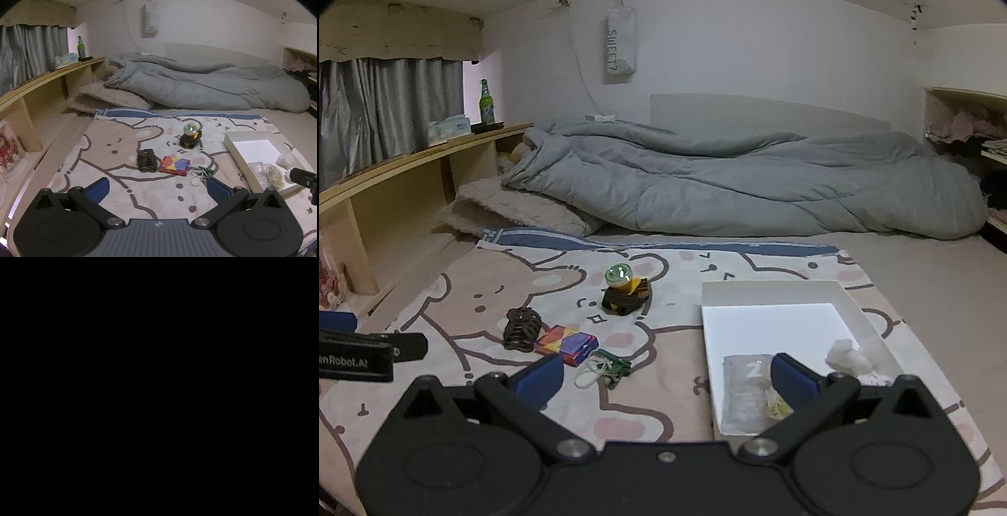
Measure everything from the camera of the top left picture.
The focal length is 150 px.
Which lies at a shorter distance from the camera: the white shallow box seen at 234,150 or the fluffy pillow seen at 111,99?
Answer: The white shallow box
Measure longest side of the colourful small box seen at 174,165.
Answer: 9.5 cm
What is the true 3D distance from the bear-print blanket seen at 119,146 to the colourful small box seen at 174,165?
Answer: 23.4 cm
